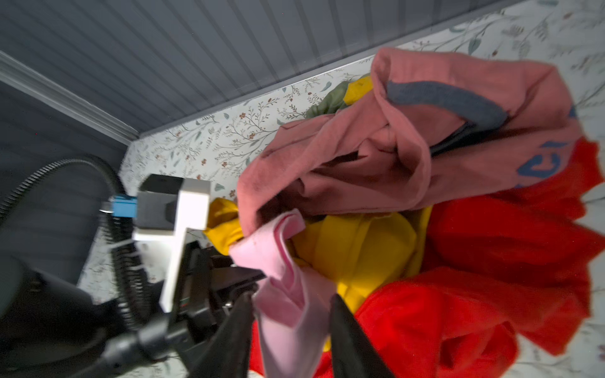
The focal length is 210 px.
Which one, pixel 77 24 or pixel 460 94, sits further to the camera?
pixel 77 24

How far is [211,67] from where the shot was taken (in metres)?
0.52

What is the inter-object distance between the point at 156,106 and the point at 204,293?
68.0 centimetres

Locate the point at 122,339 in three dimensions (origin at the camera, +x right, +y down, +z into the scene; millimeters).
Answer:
(-129, 110, 161)

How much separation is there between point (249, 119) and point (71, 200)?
1.940 feet

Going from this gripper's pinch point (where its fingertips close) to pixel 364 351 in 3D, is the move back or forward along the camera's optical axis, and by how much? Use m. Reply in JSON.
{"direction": "back", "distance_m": 0.031}

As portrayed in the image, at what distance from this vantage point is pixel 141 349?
6.38 inches

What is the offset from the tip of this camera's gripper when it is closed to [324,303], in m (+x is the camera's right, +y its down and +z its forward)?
(0.017, 0.004, 0.010)

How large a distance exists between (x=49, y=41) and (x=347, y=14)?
2.145ft

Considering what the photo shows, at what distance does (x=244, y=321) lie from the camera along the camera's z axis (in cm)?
7.3

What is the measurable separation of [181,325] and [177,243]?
2.01 inches

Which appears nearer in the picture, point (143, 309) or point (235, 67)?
point (143, 309)

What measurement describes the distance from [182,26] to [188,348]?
522mm

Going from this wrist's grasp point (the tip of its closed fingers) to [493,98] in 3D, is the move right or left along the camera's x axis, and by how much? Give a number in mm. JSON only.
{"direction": "right", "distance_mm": 129}

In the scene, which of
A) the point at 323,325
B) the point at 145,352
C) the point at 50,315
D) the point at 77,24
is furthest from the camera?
the point at 77,24

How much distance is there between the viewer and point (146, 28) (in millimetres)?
439

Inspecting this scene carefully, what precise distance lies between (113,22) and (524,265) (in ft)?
2.32

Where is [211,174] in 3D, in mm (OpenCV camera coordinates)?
(-193, -23, 506)

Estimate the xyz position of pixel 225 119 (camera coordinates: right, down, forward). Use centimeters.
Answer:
(-17.6, -15.9, 55.5)

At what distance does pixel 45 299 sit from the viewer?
127 millimetres

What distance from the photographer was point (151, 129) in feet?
2.48

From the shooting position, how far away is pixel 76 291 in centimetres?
15.3

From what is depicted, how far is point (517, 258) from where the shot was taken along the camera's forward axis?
16.2 cm

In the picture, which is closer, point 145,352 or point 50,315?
point 50,315

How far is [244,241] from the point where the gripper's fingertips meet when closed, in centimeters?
6.4

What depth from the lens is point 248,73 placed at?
529 mm

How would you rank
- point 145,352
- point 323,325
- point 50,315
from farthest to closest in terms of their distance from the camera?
point 145,352 > point 50,315 > point 323,325
